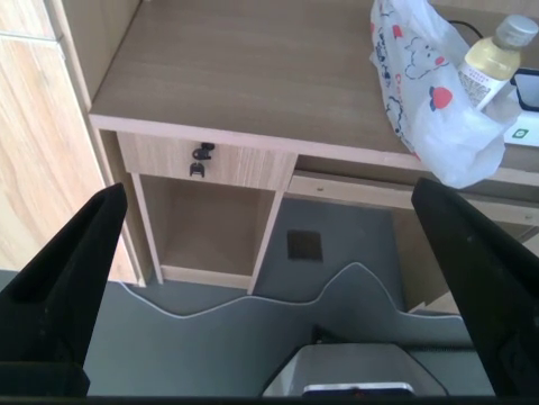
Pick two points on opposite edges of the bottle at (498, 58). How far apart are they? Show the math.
Actual size ≈ 5.8 cm
Endpoints: (479, 40), (513, 73)
Size in pixels = √((513 − 479)² + (73 − 40)²) = 47 px
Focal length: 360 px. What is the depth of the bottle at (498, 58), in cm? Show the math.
Depth = focal length × actual size ÷ size in pixels = 360 × 5.8 ÷ 47 = 44.4 cm
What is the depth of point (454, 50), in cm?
59.4
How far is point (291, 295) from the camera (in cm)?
108.9
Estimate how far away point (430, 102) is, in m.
0.437
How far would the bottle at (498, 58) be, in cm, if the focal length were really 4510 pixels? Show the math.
Depth = focal length × actual size ÷ size in pixels = 4510 × 5.8 ÷ 47 = 556.6 cm
